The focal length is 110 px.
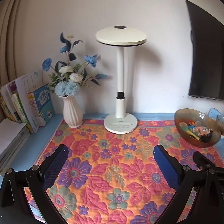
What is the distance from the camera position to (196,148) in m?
0.320

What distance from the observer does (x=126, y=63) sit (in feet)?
1.574

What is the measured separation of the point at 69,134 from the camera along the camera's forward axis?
1.442 ft

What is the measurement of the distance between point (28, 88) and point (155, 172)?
2.123 feet

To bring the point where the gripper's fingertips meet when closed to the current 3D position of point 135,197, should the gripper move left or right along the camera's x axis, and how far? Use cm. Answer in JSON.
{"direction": "right", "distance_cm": 6.7}

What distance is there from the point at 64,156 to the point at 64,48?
424 millimetres

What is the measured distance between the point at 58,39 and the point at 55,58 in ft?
0.357

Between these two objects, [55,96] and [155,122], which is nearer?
[155,122]

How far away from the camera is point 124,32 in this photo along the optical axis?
26.3cm

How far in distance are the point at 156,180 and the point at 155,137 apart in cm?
20.3

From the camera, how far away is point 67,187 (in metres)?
0.225

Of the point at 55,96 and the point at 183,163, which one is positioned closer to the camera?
the point at 183,163

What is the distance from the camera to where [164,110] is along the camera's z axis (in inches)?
23.21

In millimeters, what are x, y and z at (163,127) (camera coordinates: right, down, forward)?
(248, 72, 462)

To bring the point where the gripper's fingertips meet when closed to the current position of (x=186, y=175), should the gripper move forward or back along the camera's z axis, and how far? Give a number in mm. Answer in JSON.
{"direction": "back", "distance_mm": 77}

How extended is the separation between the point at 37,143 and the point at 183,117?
74.5 cm

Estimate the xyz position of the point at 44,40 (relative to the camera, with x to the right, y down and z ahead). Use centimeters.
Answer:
(-37.8, -40.7, 40.3)

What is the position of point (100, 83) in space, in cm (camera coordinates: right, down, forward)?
(-5.8, -14.8, 53.2)

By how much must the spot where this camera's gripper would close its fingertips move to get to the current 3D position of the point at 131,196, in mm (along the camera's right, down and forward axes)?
(54, 183, 79)

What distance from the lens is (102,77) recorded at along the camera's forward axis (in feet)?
1.602

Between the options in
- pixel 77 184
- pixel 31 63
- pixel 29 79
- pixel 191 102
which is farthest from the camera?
pixel 191 102

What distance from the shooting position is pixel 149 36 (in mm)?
398

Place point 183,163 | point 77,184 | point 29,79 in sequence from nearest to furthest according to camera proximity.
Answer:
point 77,184
point 183,163
point 29,79

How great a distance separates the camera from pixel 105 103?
0.585 metres

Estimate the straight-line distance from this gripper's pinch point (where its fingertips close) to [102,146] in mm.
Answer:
269

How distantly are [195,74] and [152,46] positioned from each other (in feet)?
0.822

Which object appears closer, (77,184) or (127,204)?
(127,204)
